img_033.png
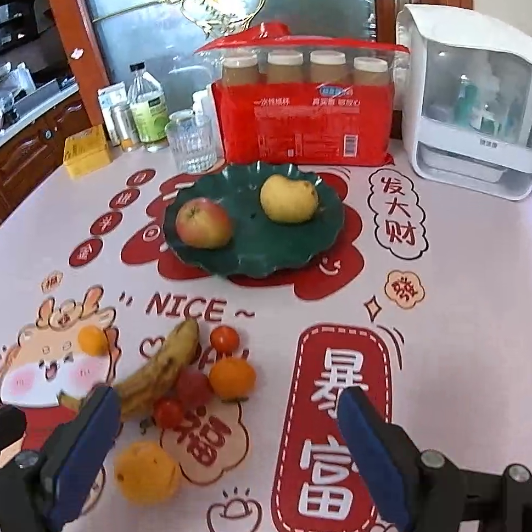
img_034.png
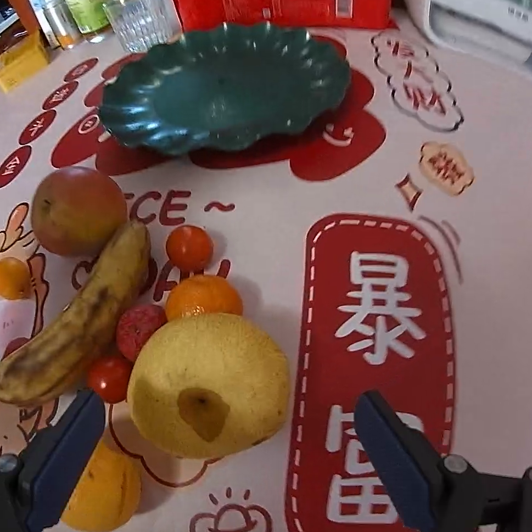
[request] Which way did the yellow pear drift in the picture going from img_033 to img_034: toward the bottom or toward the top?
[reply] toward the bottom
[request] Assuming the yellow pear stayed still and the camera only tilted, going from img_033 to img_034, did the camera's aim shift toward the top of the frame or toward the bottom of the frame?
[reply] toward the top of the frame
